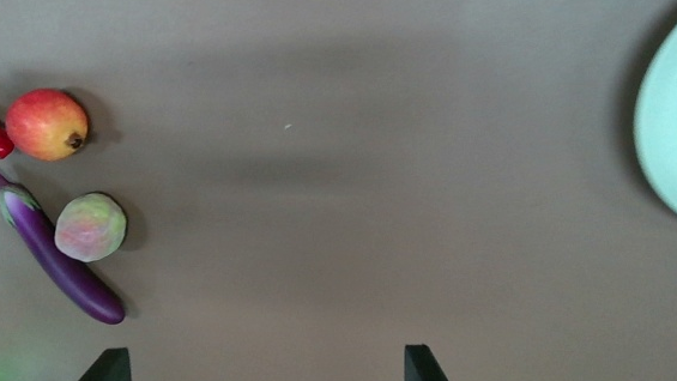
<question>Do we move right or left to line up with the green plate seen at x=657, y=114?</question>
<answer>right</answer>
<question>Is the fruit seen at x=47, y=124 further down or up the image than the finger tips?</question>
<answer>up</answer>
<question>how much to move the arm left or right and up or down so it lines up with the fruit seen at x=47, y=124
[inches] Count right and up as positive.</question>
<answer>-9.7, +3.4</answer>
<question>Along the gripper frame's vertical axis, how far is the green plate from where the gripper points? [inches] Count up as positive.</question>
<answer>+3.6</answer>
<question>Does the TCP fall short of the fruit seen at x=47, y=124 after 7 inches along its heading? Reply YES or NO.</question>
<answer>YES</answer>
